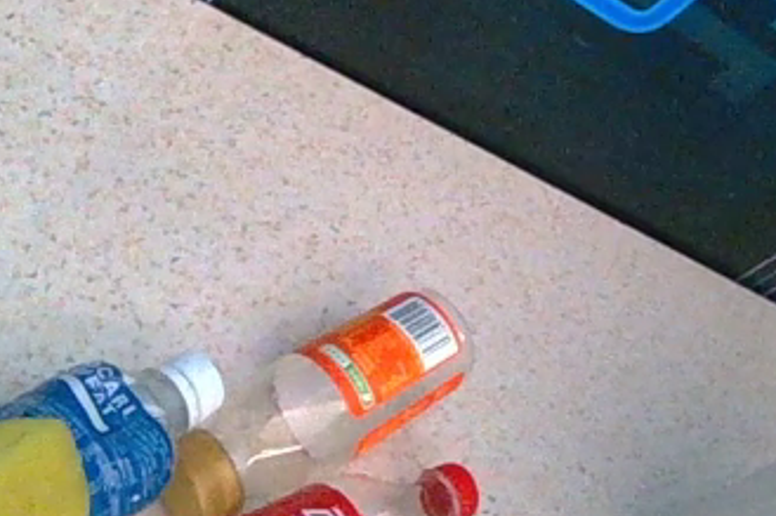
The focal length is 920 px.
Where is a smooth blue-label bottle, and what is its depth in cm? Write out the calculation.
Pixel: (123, 441)
Endpoints: (44, 385), (138, 509)
Size in pixels = sqrt((138 - 44)**2 + (509 - 385)**2) = 156 px
Physical size ~ 5.7 cm
Depth = focal length * physical size / size in pixels = 920 * 5.7 / 156 = 33.6 cm
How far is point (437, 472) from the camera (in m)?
0.442
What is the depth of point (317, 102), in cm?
58.9
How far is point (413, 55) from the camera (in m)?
0.613
